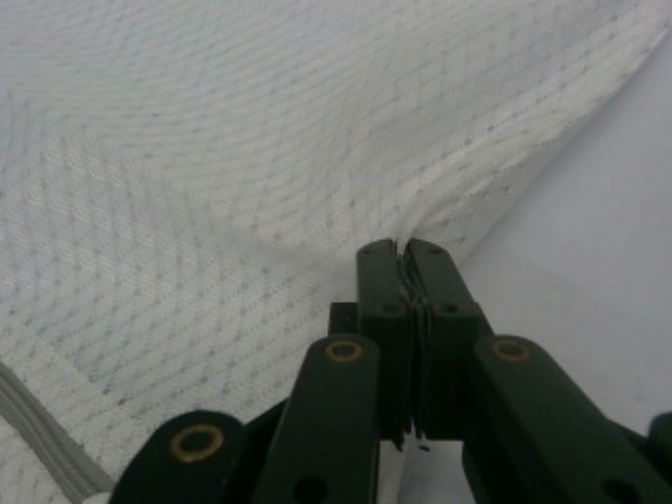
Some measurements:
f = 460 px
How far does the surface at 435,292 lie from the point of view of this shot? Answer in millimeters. 82 millimeters.
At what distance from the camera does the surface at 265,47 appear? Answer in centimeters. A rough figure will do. 18 centimeters.
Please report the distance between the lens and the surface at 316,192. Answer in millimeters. 143 millimeters.
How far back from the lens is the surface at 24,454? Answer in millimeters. 111 millimeters.
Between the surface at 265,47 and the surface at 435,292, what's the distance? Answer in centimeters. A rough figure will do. 13 centimeters.
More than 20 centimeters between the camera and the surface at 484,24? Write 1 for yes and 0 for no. 0
